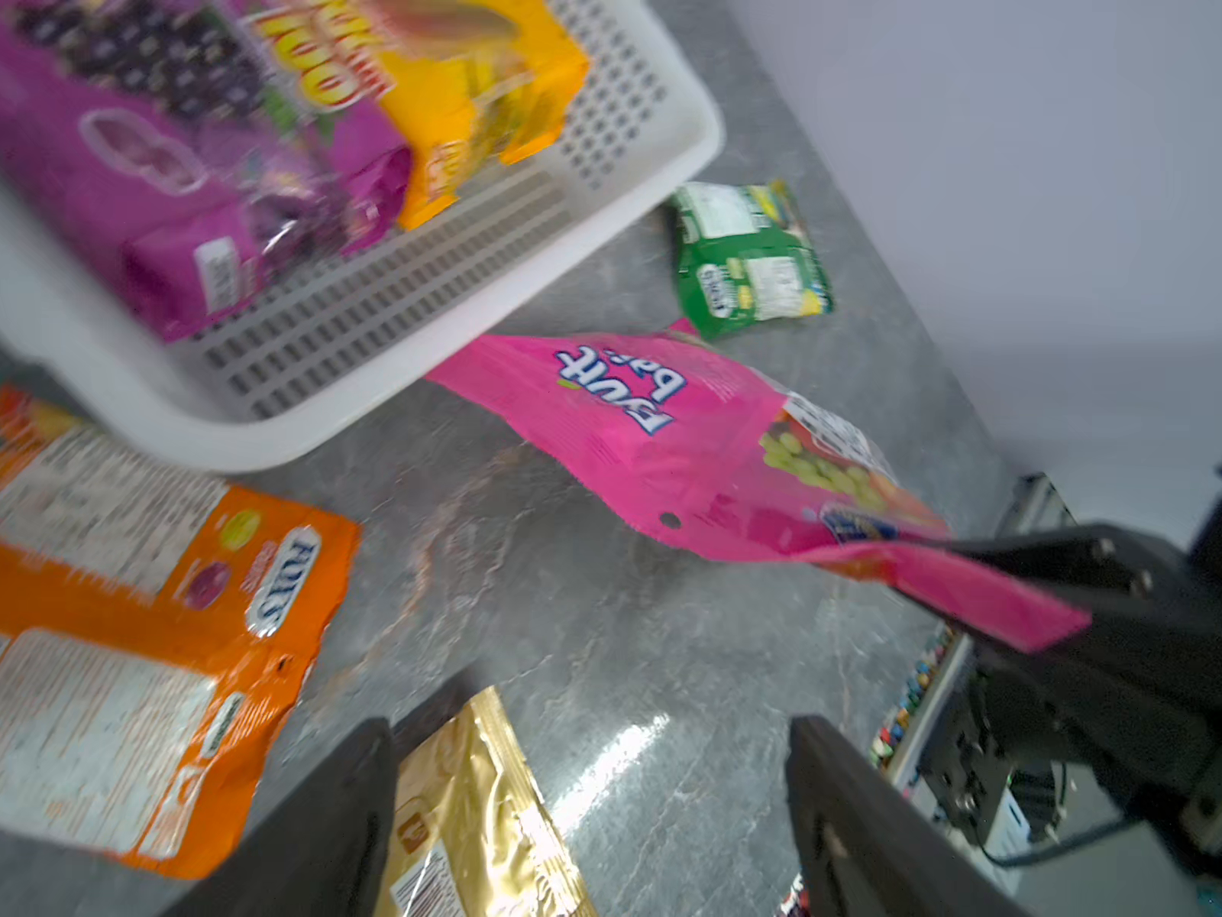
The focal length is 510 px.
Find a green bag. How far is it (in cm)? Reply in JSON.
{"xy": [749, 278], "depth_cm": 42.6}
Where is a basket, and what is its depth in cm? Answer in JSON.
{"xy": [235, 399], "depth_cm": 24.8}
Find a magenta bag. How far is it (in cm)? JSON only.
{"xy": [179, 160], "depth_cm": 20.9}
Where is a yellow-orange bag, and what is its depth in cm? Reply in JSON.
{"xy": [92, 603], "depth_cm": 18.7}
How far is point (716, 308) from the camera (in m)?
0.41
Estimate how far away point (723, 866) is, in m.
0.29
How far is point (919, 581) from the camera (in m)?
0.15
